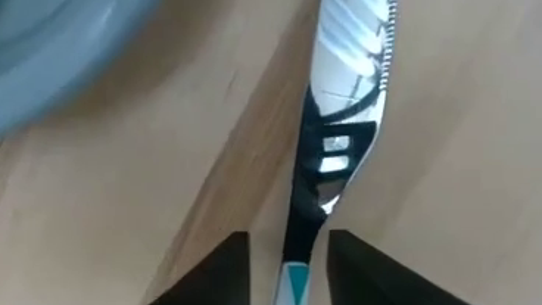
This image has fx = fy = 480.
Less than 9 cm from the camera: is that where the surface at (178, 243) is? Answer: nope
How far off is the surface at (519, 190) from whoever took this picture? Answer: 11.0 cm
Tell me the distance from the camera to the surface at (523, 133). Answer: 10.9 cm
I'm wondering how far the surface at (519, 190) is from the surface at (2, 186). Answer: 12.4 cm
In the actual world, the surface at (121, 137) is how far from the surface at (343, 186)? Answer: 5.4 cm
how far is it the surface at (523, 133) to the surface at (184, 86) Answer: 7.7 cm
